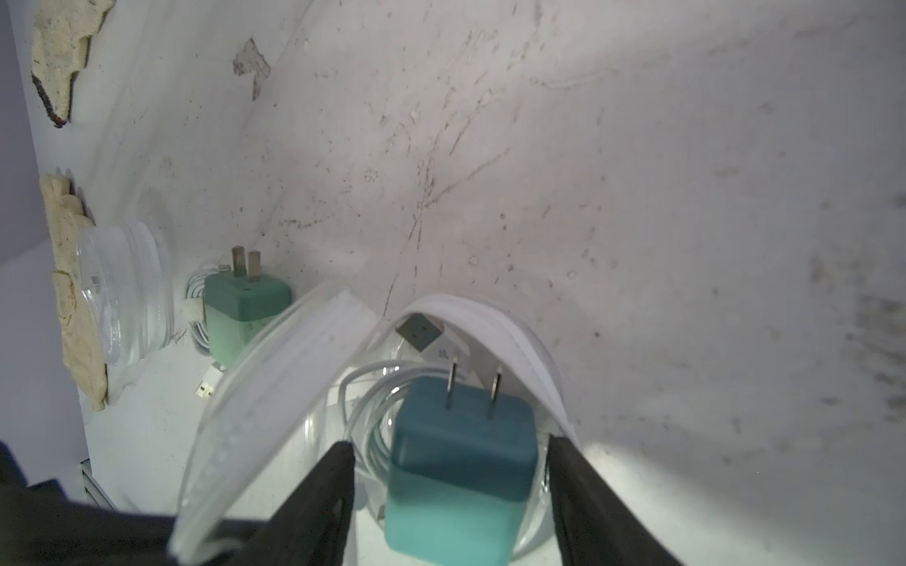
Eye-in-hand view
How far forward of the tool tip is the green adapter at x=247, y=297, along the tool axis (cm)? Approximately 7.2 centimeters.
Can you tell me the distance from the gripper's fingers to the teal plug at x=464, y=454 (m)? Close to 0.008 meters.
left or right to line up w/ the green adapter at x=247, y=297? left
